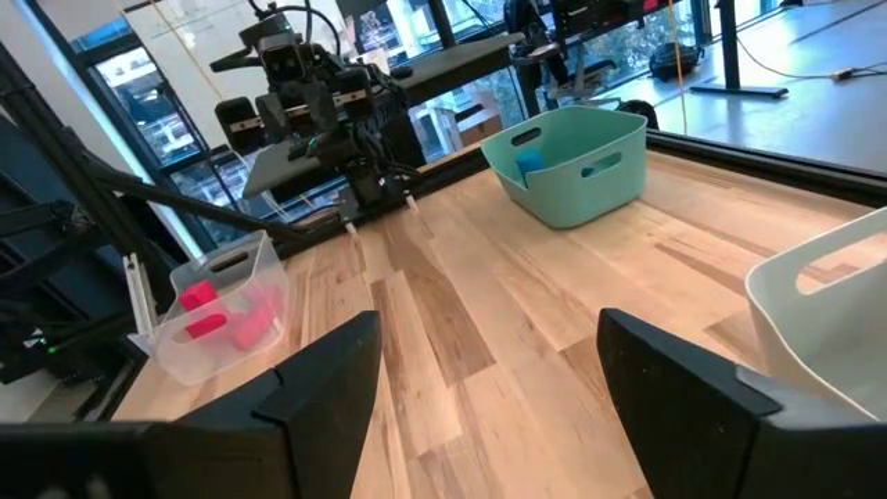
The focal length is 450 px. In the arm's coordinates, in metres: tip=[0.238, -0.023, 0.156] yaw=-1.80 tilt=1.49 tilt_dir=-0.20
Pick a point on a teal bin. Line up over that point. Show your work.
Teal bin: pixel (580, 196)
Where the gripper would land: below the picture
Error right in the picture ≈ 0.084 m
Error up in the picture ≈ 0.356 m
Picture right, in the arm's axes = (cos(yaw), sin(yaw)) = (cos(-1.80), sin(-1.80)) = (-0.227, -0.974)
Picture up, in the arm's axes = (-sin(yaw), cos(yaw)) = (0.974, -0.227)
Move = error right × picture right + error up × picture up = 0.084 × (-0.227, -0.974) + 0.356 × (0.974, -0.227) = (0.328, -0.163) m
New position = tip + move = (0.238, -0.023) + (0.328, -0.163) = (0.566, -0.186) m
Distance to move = √(0.328² + (-0.163)²) = 0.366 m
Lined up before the move (within 0.02 m)? 0.366 ≥ 0.02, so no
